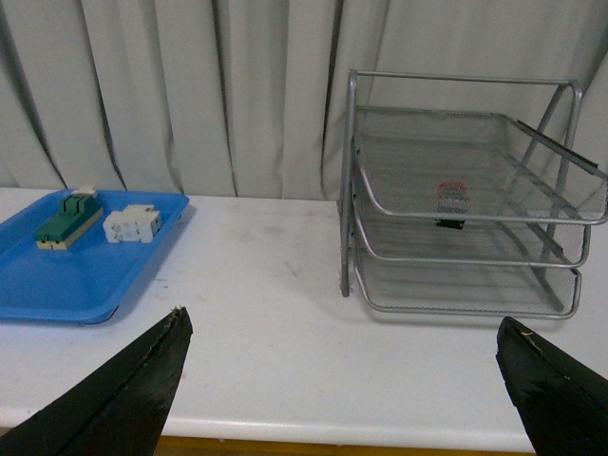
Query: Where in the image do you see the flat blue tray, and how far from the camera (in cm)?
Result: [86, 275], 52.5 centimetres
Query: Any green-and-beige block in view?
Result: yep
